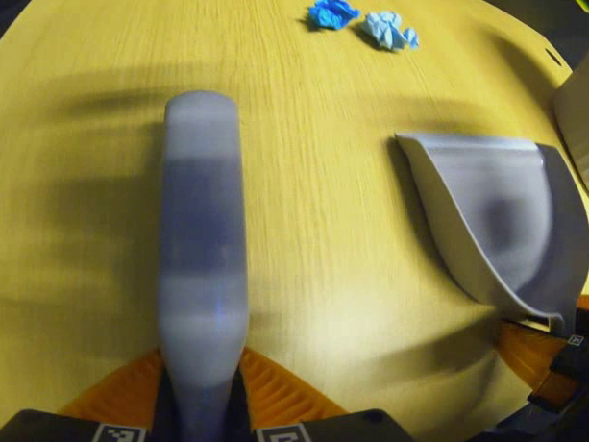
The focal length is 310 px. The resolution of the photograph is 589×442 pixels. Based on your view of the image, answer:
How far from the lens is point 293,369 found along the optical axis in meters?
0.159

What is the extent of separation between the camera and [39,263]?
0.135 m

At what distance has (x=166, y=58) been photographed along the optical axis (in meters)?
0.188

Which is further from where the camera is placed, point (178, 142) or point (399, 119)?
point (399, 119)

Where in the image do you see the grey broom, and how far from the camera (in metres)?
[203, 234], 0.112 metres

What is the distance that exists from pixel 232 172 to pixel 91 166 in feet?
0.336

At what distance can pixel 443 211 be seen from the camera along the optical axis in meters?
0.175

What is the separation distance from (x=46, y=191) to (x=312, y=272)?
175mm

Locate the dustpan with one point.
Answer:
[501,220]

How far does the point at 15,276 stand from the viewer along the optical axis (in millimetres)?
128

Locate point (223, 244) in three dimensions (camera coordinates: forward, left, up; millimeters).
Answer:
(114, 27, -10)

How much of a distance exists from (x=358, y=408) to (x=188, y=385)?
0.125 metres

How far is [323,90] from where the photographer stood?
8.21 inches

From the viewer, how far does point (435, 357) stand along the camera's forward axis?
17.9cm

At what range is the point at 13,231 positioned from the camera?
0.133 m

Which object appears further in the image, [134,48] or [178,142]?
[134,48]

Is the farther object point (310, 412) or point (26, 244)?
point (26, 244)

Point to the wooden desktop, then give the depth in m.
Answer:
[49,196], 0.145 m

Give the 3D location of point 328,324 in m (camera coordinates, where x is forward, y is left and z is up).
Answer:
(0.170, -0.023, -0.067)

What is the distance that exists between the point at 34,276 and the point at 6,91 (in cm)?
18.9
